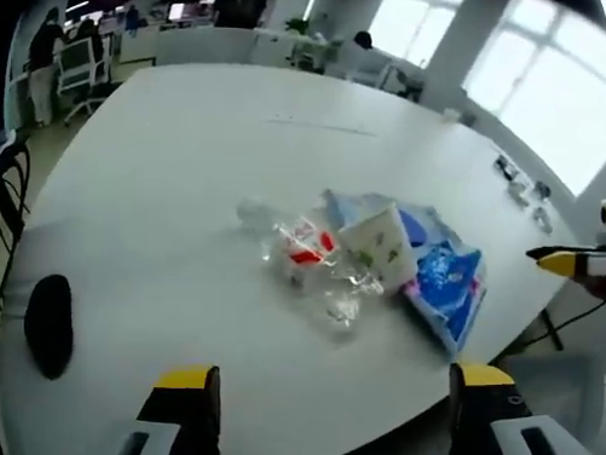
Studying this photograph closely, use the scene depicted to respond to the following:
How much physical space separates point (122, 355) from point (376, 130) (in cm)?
73.2

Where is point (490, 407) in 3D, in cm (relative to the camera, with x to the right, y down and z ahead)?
(6.5, 6.1, 5.4)

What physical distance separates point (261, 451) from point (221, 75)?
0.940 metres

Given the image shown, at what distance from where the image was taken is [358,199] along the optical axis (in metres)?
0.383

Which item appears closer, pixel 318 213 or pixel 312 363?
pixel 312 363

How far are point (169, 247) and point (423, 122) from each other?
106.6 centimetres

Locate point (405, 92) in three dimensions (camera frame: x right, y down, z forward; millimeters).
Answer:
(1174, -1664, 2612)

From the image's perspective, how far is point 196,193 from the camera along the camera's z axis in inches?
12.85

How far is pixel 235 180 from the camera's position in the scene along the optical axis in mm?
361

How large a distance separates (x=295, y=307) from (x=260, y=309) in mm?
36

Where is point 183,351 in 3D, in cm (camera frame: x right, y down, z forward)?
(-10.8, 10.4, 18.9)

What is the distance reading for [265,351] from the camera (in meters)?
0.210

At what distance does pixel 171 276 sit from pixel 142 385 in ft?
0.372

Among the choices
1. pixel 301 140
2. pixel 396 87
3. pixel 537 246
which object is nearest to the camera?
pixel 301 140

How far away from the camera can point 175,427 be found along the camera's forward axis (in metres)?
0.057

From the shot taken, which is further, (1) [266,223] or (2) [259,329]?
(1) [266,223]

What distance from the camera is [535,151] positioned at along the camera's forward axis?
5.223 feet

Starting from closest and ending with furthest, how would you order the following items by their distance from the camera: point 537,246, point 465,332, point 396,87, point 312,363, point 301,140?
point 312,363 < point 465,332 < point 301,140 < point 537,246 < point 396,87

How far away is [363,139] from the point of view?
0.586 metres

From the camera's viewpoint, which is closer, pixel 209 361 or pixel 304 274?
pixel 209 361

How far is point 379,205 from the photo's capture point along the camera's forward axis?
0.388 m

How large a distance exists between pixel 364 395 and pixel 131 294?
0.817 ft

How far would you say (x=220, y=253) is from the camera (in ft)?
0.889
